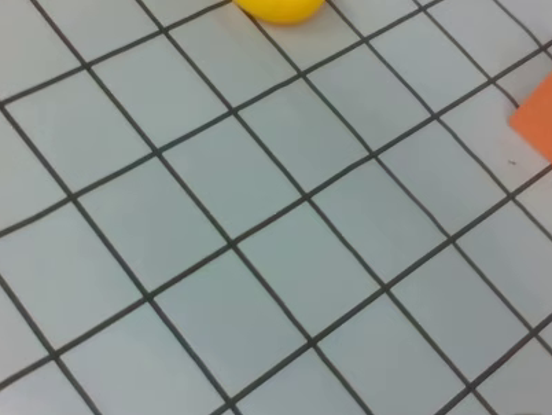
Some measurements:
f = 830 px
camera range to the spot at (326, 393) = 298 millimeters
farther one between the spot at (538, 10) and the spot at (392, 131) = the spot at (538, 10)
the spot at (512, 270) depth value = 352 millimeters
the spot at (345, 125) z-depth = 363 millimeters
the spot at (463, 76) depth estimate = 399 millimeters
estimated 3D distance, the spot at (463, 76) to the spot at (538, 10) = 70 millimeters
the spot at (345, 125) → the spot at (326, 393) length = 121 millimeters
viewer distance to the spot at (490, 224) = 360 millimeters
